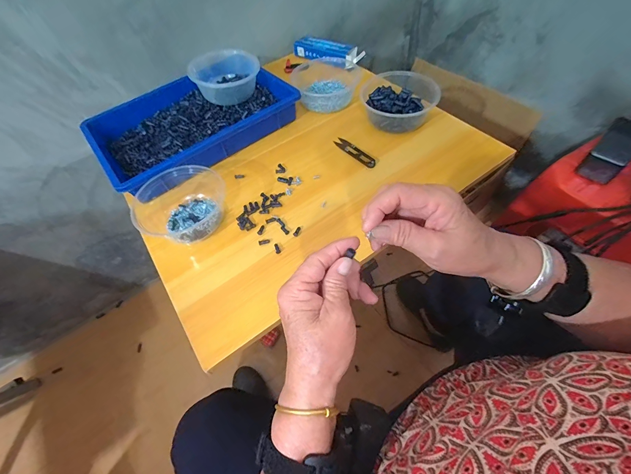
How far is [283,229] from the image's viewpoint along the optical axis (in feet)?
1.516

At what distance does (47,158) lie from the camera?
0.630 metres

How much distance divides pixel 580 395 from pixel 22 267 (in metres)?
1.065

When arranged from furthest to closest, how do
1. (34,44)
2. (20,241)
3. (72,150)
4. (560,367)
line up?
(20,241), (72,150), (34,44), (560,367)

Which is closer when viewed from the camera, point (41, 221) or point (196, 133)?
point (196, 133)

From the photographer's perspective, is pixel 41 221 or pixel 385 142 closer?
pixel 385 142

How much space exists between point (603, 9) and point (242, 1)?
2.385 ft

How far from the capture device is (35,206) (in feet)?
2.244

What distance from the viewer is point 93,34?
0.550m

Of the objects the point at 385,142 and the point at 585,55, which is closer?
the point at 385,142

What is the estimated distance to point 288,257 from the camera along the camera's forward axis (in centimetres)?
43.5

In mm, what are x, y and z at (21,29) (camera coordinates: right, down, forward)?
(-492, -347, 495)

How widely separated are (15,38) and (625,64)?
1251 millimetres

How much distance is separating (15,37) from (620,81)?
1.302m

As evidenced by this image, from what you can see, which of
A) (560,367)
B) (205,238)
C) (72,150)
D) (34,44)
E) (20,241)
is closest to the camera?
(560,367)

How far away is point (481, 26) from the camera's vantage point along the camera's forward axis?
81.5 cm

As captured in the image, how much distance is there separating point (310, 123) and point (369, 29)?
530mm

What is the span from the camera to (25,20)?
492mm

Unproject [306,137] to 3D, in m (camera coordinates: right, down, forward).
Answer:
(-0.018, -0.198, 0.588)

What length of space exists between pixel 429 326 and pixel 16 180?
102.3 centimetres

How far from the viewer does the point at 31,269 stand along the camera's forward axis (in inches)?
30.07

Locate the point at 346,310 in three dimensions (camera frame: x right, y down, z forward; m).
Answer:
(0.023, 0.055, 0.222)

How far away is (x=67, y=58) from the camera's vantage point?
55.0 cm
